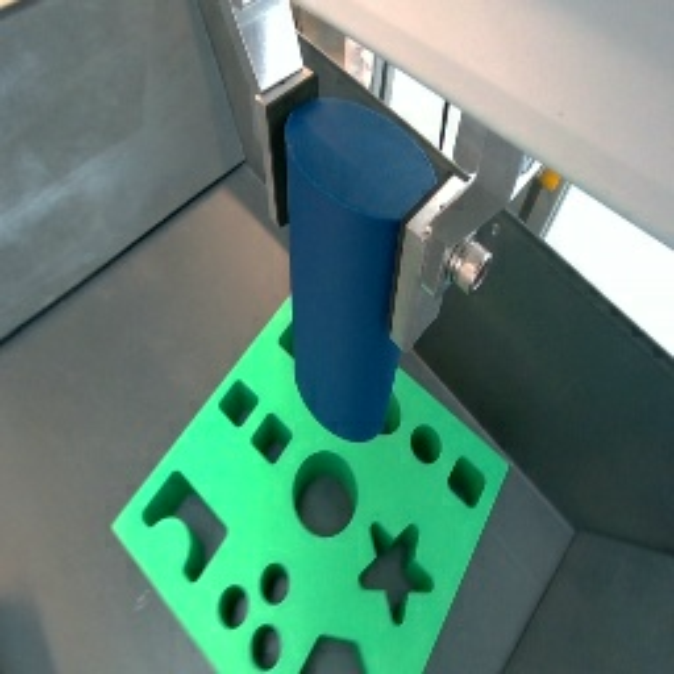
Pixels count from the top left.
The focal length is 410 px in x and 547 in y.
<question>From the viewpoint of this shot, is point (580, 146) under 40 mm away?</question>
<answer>no</answer>
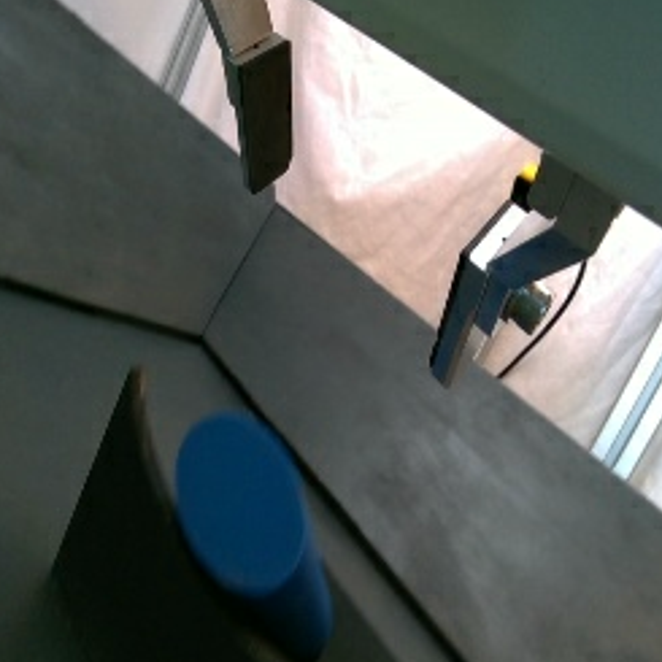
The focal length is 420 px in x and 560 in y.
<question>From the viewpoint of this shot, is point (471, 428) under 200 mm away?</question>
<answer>no</answer>
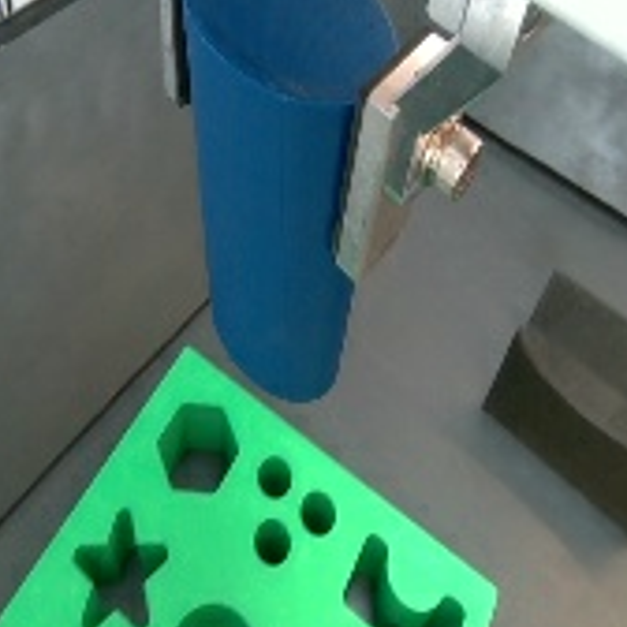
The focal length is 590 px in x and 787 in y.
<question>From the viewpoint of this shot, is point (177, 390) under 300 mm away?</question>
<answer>no</answer>
